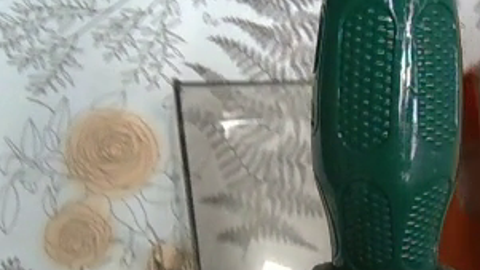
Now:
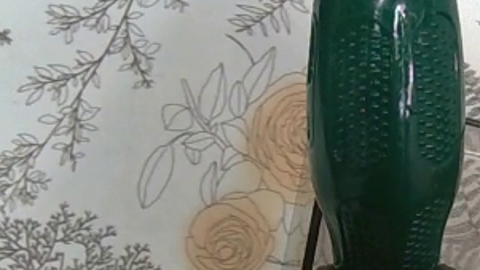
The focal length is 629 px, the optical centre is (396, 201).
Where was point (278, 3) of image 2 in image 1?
[57, 67]
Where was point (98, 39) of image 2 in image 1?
out of view
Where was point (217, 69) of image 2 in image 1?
[28, 123]
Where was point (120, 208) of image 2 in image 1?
out of view
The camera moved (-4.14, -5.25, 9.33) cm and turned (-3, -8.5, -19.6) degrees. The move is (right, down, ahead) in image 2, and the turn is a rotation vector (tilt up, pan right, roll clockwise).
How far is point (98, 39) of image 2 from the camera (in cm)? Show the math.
Match in image 1: out of view, so can't triangulate
Depth by eye ≈ 18.7 cm
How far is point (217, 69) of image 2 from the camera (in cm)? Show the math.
Match in image 1: (28, 123)
Lens distortion: small
Corrected for the turn = (28, 123) rotated by (3, 8.5, 19.6) degrees = (188, -1)
Disparity in y = -1 - 69 = -70 px
Pixels from centre = -1 - 201 = -202 px
Depth = (focal length * move down - pixels from centre * move ahead) / disparity = (629 * (-5.25) - (-202) * 9.33) / (-70) = (-3302.25 - (-1884.66)) / (-70) = -1417.59 / (-70) = 20.3 cm
